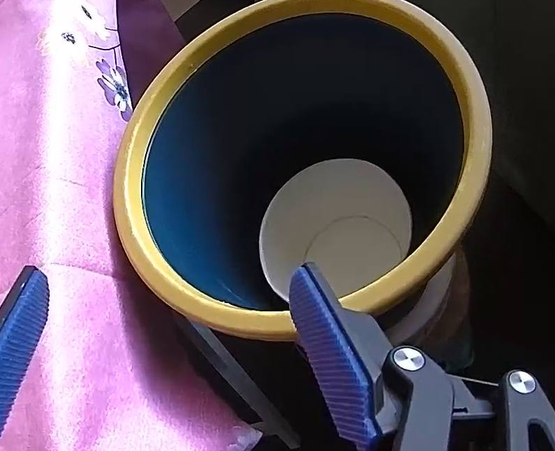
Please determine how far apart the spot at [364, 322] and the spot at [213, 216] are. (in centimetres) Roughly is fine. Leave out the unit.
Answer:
25
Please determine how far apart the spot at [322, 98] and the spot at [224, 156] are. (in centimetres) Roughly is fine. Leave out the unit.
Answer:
9
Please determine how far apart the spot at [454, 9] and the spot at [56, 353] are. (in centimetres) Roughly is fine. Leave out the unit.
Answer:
58
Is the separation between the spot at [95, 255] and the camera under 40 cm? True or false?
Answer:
true
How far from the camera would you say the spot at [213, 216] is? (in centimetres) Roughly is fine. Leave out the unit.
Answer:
34
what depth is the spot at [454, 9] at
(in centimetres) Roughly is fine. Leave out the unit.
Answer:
49
